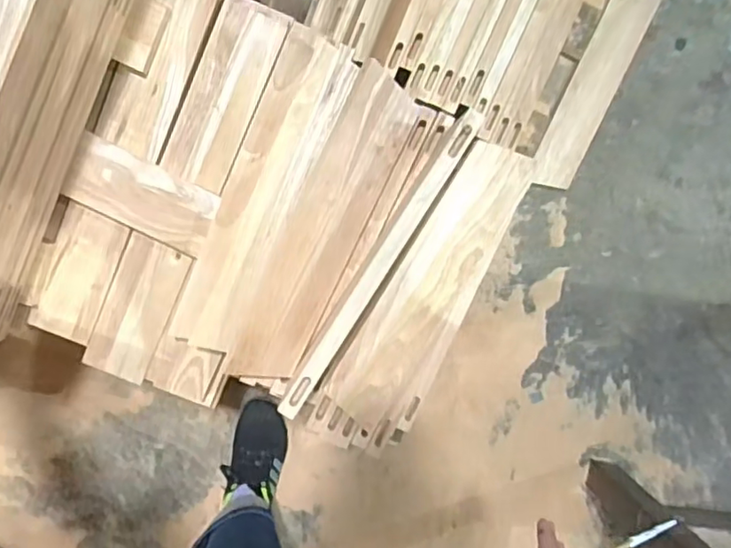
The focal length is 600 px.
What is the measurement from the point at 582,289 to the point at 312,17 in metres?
0.651

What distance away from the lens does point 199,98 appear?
71.0 centimetres

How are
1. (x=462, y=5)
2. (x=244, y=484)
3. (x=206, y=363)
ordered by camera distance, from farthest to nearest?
(x=244, y=484)
(x=462, y=5)
(x=206, y=363)

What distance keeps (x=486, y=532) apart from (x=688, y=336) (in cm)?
52.7

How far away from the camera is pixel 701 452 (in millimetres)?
1149

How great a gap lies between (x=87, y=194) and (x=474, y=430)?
0.763 metres

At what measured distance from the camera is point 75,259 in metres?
0.724

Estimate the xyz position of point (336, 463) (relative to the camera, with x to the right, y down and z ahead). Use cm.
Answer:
(-5.3, 34.4, 107.8)

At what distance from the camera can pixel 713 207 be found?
1.108m

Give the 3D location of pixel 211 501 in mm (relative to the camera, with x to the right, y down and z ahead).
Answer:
(-284, 419, 1090)

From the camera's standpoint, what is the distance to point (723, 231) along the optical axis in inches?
43.77

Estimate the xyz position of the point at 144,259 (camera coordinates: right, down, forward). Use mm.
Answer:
(-269, -17, 727)

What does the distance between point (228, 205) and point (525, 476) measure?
0.782 meters

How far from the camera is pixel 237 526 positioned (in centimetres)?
91.5

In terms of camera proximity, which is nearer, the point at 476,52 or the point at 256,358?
the point at 256,358

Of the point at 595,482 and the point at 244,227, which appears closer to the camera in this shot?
the point at 244,227

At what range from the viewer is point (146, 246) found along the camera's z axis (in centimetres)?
72.3

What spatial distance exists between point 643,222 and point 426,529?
699mm

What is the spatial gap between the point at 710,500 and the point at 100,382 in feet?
3.839

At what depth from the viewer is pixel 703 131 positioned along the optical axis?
1097mm

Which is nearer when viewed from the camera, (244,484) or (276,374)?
(276,374)

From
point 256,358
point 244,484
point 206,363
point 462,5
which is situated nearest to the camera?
point 256,358

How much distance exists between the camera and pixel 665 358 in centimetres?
111.7
